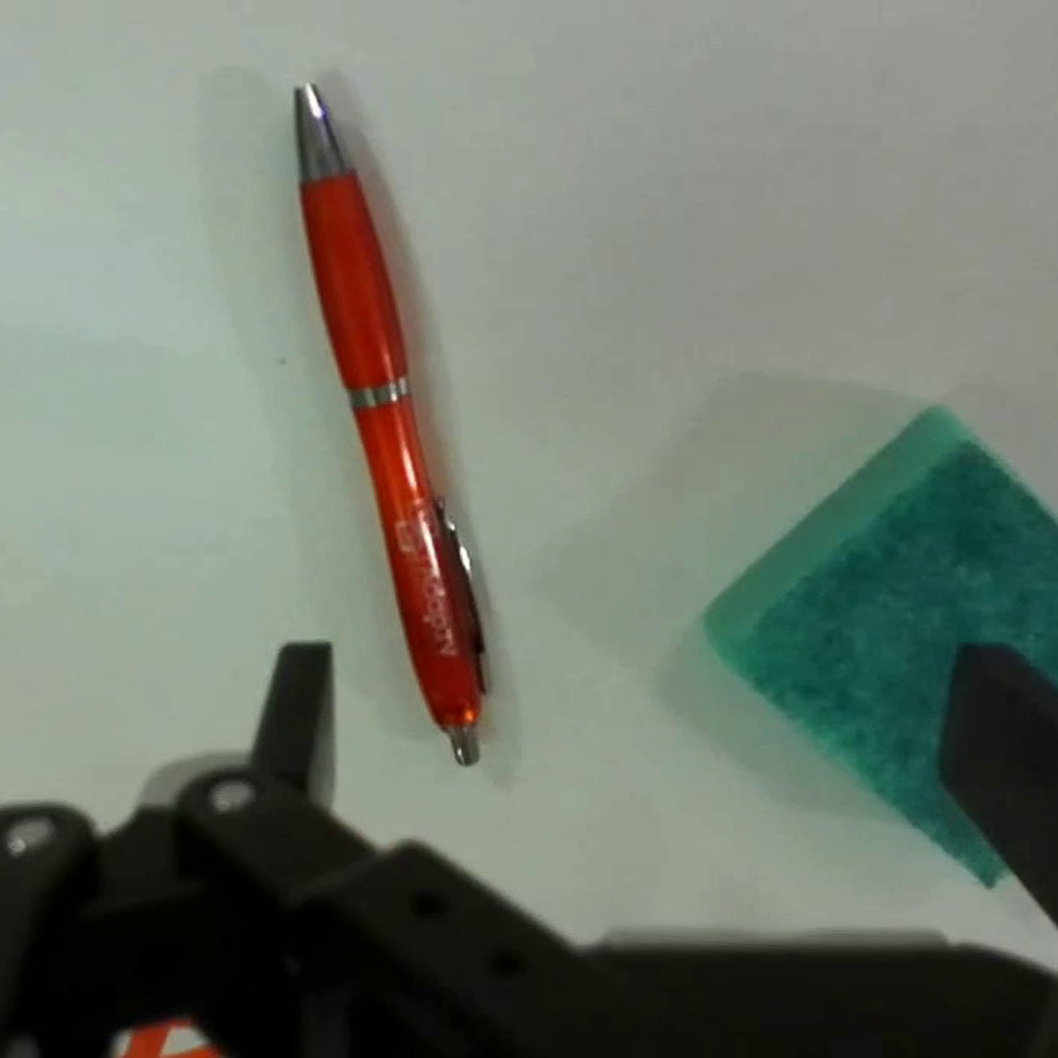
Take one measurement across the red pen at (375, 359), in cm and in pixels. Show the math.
Physical span: about 14.1 cm
Edge pixels: (305, 85), (477, 756)
Span in pixels = sqrt((477 - 305)^2 + (756 - 85)^2) = 693 px
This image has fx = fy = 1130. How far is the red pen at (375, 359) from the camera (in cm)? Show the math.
Depth = focal length * physical span / span in pixels = 1130 * 14.1 / 693 = 23.0 cm
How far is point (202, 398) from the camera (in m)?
0.229
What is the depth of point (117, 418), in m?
0.233
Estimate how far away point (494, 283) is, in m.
0.213
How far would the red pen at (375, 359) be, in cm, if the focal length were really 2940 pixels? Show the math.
Depth = focal length * physical span / span in pixels = 2940 * 14.1 / 693 = 59.8 cm
